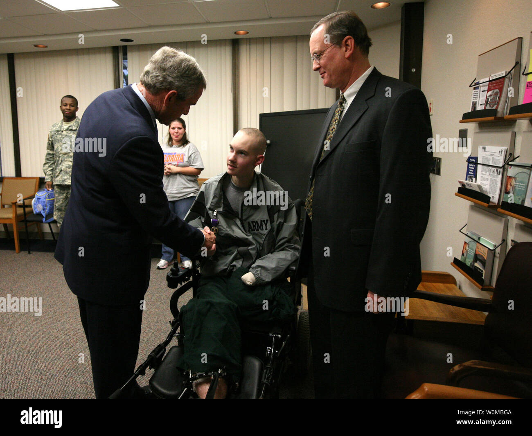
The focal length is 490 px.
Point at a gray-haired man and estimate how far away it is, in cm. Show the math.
Pixel: (124, 212)
Opposite edges: (95, 392), (159, 49)
Size in pixels = √((159 - 95)² + (392 - 49)²) = 349 px
Physical size ≈ 132.4 cm
Distance from the camera = focal length × physical size / size in pixels = 490 × 132.4 / 349 = 185.9 cm
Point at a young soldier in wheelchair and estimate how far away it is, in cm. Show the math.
Pixel: (237, 264)
Opposite edges: (214, 395), (261, 134)
Size in pixels = √((261 - 214)² + (395 - 134)²) = 265 px
Physical size ≈ 126.8 cm
Distance from the camera = focal length × physical size / size in pixels = 490 × 126.8 / 265 = 234.5 cm
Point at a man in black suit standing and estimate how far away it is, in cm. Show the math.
Pixel: (361, 208)
Opposite edges: (353, 397), (361, 22)
Size in pixels = √((361 - 353)² + (397 - 22)²) = 375 px
Physical size ≈ 136.9 cm
Distance from the camera = focal length × physical size / size in pixels = 490 × 136.9 / 375 = 178.9 cm
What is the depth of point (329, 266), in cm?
184.6
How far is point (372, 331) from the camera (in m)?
1.820
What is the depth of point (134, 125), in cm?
176.0
